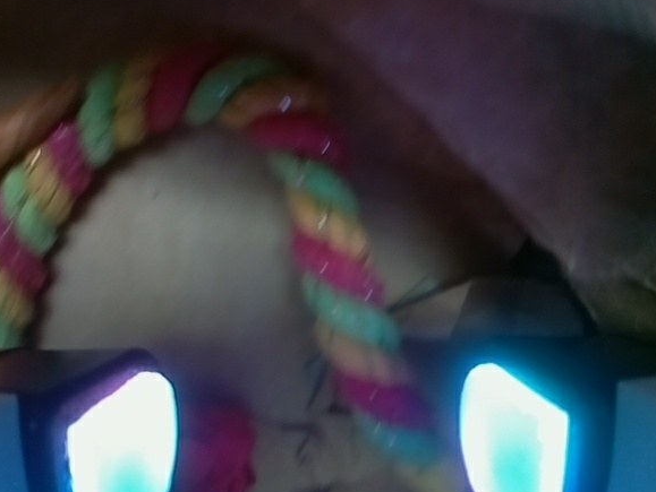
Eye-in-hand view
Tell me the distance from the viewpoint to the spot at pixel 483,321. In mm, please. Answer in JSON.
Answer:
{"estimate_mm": 104}
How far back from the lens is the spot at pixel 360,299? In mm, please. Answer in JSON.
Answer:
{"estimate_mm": 86}
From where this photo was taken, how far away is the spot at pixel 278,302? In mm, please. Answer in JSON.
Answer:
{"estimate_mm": 105}
